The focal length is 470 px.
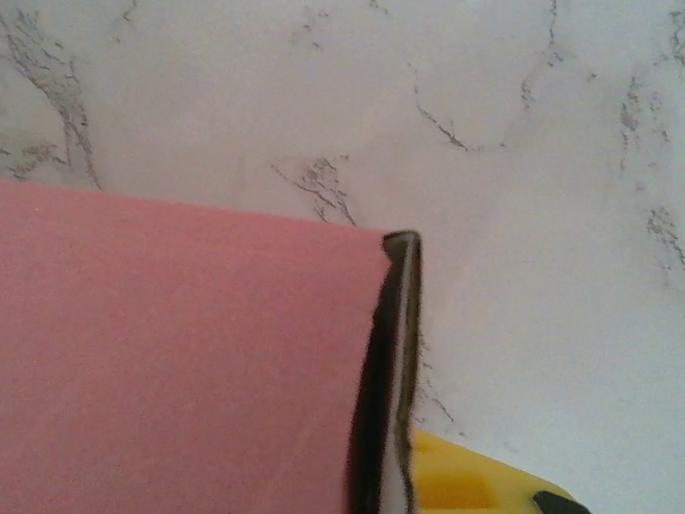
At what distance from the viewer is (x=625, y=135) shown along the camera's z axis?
12.5 centimetres

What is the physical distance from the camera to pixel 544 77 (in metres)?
0.12

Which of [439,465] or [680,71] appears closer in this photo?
[439,465]

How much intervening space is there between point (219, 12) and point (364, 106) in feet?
0.16

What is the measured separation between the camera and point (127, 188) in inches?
5.92

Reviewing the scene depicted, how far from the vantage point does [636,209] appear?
0.420 feet

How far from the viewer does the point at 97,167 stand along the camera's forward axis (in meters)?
0.15

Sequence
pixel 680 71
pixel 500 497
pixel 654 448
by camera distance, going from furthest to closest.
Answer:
pixel 654 448
pixel 680 71
pixel 500 497

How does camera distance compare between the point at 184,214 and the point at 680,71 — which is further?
the point at 184,214

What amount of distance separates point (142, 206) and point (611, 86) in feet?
0.46

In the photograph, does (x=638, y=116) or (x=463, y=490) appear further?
(x=638, y=116)

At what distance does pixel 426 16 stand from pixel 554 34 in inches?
1.34

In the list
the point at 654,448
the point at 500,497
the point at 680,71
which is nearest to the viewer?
the point at 500,497

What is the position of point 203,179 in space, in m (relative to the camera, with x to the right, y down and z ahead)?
(-0.043, -0.024, 0.146)

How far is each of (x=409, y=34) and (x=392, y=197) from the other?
4.5 cm

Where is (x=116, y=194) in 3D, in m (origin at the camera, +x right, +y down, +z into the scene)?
(-0.072, -0.020, 0.152)

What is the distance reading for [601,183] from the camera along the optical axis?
0.13 metres

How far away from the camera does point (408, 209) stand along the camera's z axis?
0.14m

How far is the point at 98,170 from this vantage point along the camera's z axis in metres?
0.15

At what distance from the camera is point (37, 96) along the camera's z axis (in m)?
0.15

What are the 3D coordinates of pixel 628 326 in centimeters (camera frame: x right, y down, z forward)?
(8.4, 2.1, 13.5)

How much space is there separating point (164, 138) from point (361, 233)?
6.7 cm
